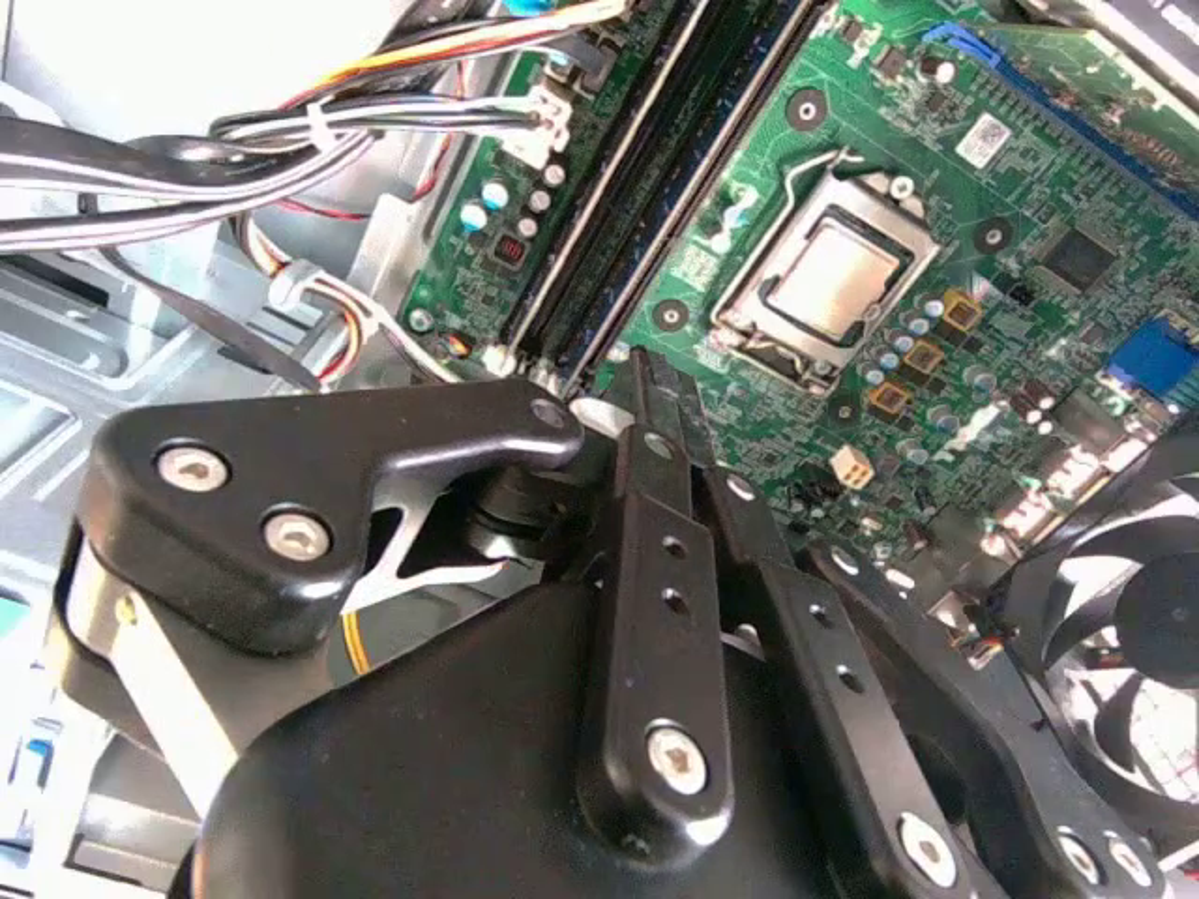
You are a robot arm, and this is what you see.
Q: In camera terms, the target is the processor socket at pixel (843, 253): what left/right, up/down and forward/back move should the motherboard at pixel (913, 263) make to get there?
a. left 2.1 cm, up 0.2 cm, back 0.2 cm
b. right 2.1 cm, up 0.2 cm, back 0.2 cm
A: a.
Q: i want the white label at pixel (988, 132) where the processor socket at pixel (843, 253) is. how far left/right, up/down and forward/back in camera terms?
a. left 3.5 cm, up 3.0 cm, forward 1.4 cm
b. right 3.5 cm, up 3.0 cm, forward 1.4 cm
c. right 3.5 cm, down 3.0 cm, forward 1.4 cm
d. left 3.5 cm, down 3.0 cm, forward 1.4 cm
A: d.
